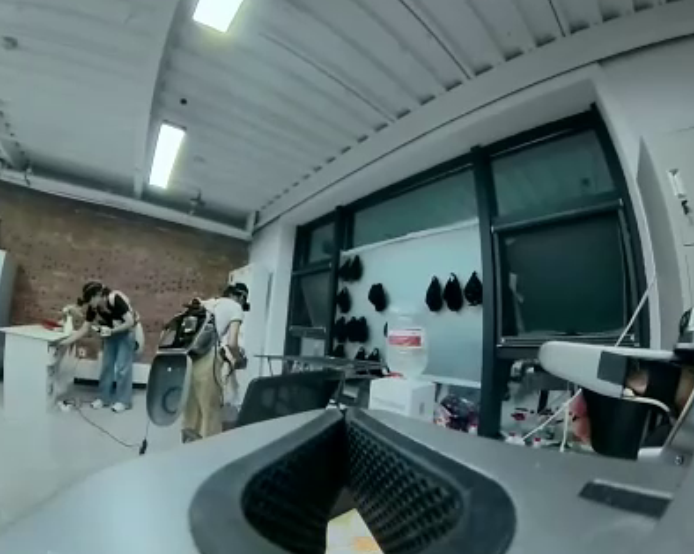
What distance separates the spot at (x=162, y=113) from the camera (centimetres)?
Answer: 250.7 centimetres
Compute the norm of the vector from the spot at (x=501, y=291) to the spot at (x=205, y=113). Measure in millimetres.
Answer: 3600 millimetres
